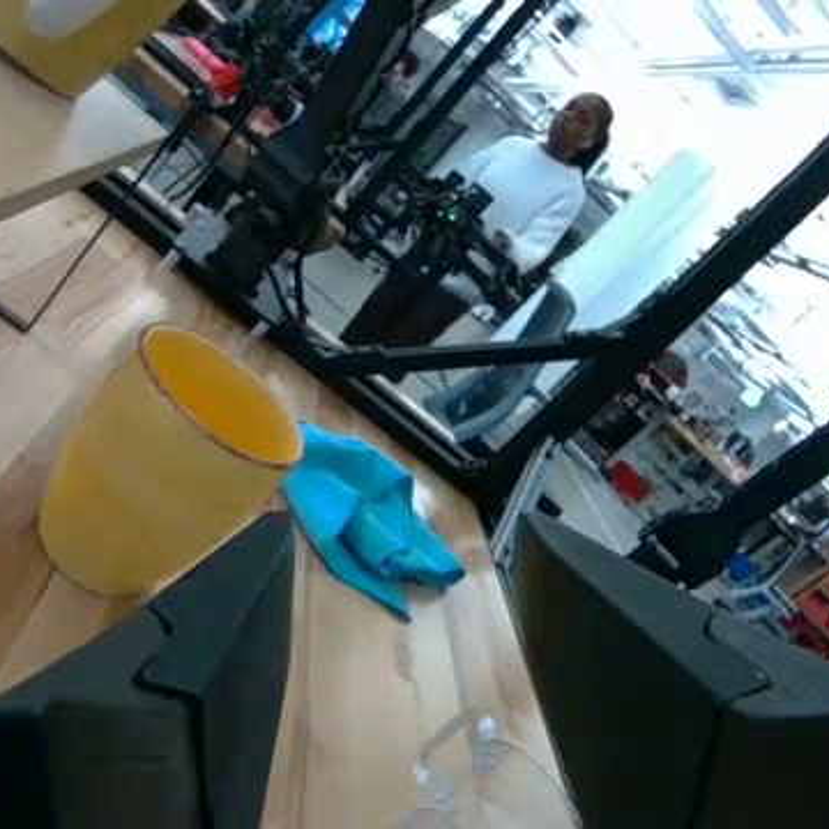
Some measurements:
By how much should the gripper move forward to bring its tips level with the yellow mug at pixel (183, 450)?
approx. 0.176 metres
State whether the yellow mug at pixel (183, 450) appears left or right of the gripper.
left
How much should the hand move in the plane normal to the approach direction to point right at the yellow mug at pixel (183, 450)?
left: 0.076 metres, down: 0.056 metres
